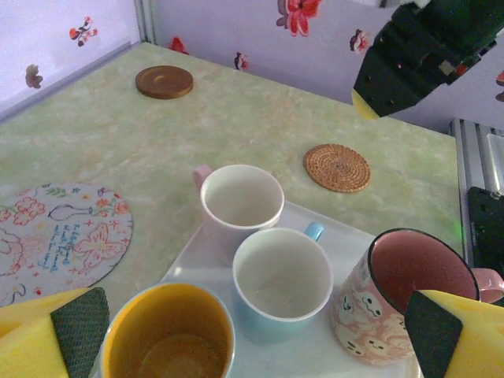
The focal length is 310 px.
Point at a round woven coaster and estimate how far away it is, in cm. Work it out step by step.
Position in the image: (336, 166)
Endpoints: (306, 153), (368, 183)
Apparent span = sqrt((368 - 306)**2 + (183 - 153)**2) = 69 px
True span ~ 10.7 cm
Depth = focal length * true span / apparent span = 310 * 10.7 / 69 = 48.1 cm
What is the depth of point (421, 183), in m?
0.492
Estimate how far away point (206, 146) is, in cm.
50.0
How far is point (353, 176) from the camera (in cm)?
48.4
